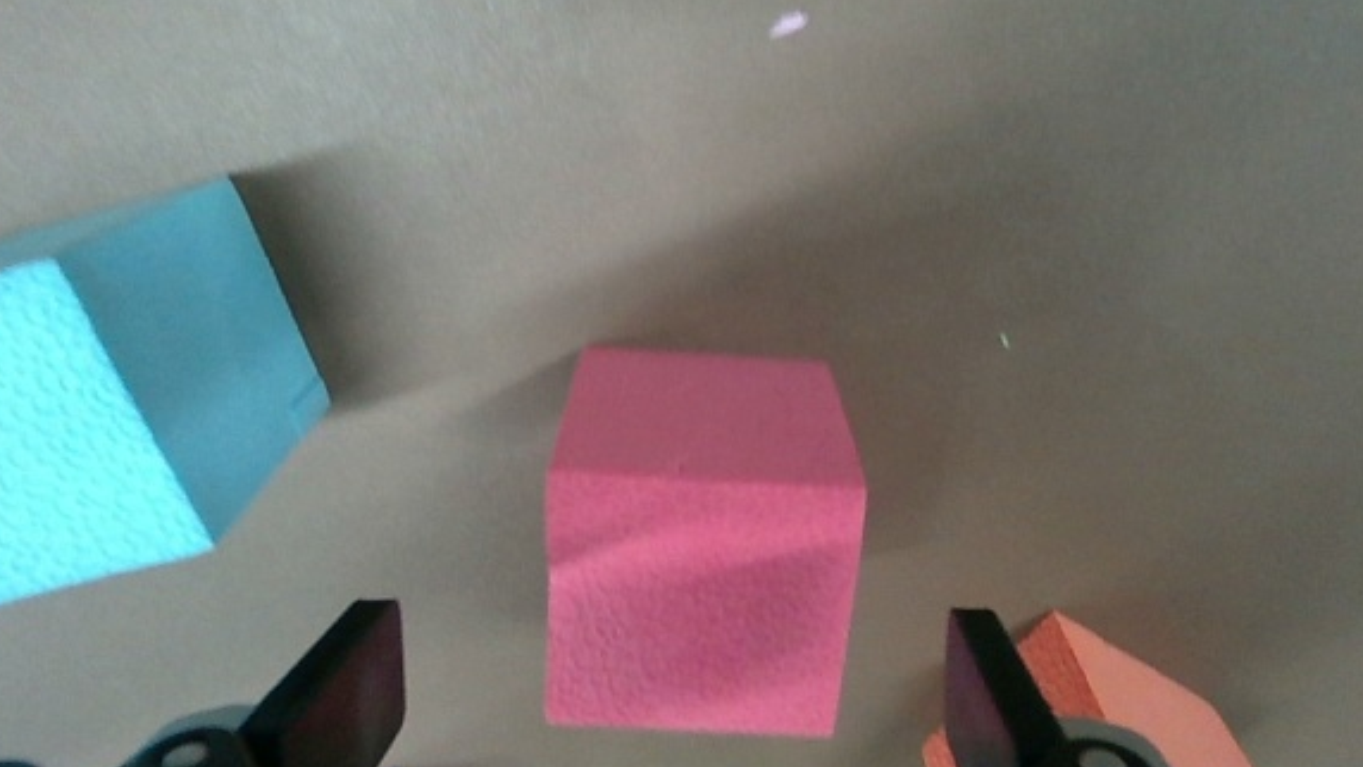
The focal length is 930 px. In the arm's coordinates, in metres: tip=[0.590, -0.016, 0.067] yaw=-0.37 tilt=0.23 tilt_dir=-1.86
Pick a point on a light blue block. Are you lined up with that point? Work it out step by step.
Light blue block: at (141, 377)
Going straight down, the gripper lands at: (679, 603)
Gap right in the picture ≈ -0.093 m
Gap up in the picture ≈ 0.050 m
Picture right, in the arm's axes = (cos(yaw), sin(yaw)) = (cos(-0.37), sin(-0.37)) = (0.932, -0.362)
Picture up, in the arm's axes = (-sin(yaw), cos(yaw)) = (0.362, 0.932)
Move = gap right * picture right + gap up * picture up = -0.093 * (0.932, -0.362) + 0.050 * (0.362, 0.932) = (-0.069, 0.080) m
Goal = tip + move = (0.590, -0.016) + (-0.069, 0.080) = (0.521, 0.064) m
Length of the move = sqrt((-0.069)^2 + 0.080^2) = 0.106 m
Lined up (within 0.02 m)? 0.106 >= 0.02, so no
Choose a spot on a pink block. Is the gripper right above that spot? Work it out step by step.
Pink block: at (704, 479)
Going straight down, the gripper lands at: (679, 603)
Gap right in the picture ≈ 0.006 m
Gap up in the picture ≈ 0.026 m
Picture right, in the arm's axes = (cos(yaw), sin(yaw)) = (cos(-0.37), sin(-0.37)) = (0.932, -0.362)
Picture up, in the arm's axes = (-sin(yaw), cos(yaw)) = (0.362, 0.932)
Move = gap right * picture right + gap up * picture up = 0.006 * (0.932, -0.362) + 0.026 * (0.362, 0.932) = (0.015, 0.022) m
Goal = tip + move = (0.590, -0.016) + (0.015, 0.022) = (0.605, 0.006) m
Length of the move = sqrt(0.015^2 + 0.022^2) = 0.027 m
Lined up (within 0.02 m)? 0.027 >= 0.02, so no
